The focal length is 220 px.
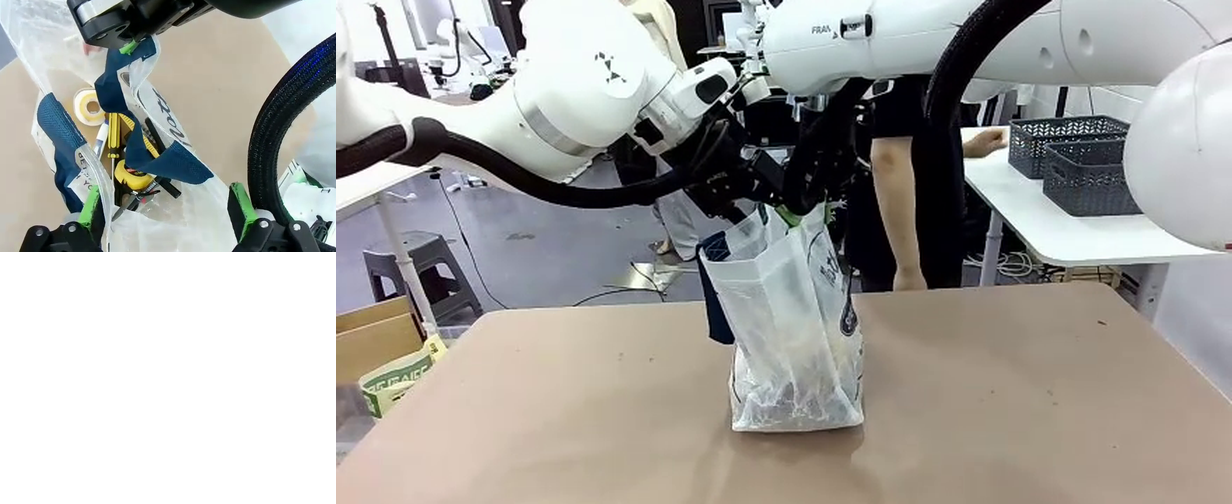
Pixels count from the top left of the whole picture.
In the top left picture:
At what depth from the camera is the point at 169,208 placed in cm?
41.6

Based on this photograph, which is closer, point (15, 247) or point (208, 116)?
point (15, 247)

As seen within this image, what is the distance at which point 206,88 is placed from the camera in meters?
0.489

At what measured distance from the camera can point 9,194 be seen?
0.320m

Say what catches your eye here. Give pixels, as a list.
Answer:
- shopping bag [37, 34]

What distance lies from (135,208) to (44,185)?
175 mm

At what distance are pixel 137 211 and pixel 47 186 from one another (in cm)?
17.2

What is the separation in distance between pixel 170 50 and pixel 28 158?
36.1cm

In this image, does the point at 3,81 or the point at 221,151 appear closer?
the point at 3,81

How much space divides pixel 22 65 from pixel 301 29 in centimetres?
89.9

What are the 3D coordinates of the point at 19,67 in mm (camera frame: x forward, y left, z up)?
(357, 288, 116)

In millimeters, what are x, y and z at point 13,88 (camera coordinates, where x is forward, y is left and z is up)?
(349, 291, 74)

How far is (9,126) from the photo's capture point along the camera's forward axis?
0.338 m

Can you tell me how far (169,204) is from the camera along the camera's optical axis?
417 mm

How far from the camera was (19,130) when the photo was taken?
1.129 feet

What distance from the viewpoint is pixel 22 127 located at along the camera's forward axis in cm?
34.7

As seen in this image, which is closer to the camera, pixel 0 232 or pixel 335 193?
pixel 0 232

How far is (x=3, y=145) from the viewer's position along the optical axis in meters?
0.329
